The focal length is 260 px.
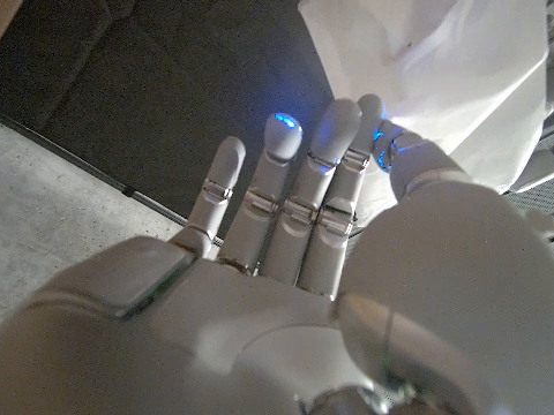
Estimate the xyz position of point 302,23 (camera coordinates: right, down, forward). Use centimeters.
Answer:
(5.1, -31.6, 48.5)

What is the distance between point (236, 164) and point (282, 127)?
0.129 ft

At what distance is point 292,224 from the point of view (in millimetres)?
112

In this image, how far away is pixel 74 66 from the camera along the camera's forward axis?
0.545 m

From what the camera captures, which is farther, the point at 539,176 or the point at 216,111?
the point at 216,111

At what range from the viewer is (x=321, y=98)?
578 millimetres

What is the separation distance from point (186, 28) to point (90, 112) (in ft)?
0.956

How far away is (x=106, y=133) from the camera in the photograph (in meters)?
0.647

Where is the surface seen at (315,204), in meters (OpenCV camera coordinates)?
(0.018, -0.001, 0.115)

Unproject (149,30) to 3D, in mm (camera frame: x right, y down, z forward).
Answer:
(-230, -299, 502)

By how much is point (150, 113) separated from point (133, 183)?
23.1cm

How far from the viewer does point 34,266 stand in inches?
23.52

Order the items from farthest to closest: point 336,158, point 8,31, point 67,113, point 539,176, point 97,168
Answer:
point 97,168 > point 67,113 > point 8,31 > point 539,176 > point 336,158

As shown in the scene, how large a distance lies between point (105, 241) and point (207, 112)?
441 millimetres

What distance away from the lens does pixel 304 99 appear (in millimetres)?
581

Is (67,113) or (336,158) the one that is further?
(67,113)

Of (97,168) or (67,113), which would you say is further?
(97,168)

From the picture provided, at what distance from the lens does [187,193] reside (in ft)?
2.579

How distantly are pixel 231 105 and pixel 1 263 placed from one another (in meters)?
0.550

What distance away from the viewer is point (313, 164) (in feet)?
0.382

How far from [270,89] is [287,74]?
0.048 m

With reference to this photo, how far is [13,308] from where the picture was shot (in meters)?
0.544

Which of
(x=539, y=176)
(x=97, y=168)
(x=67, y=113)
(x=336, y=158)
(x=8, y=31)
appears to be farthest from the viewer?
(x=97, y=168)
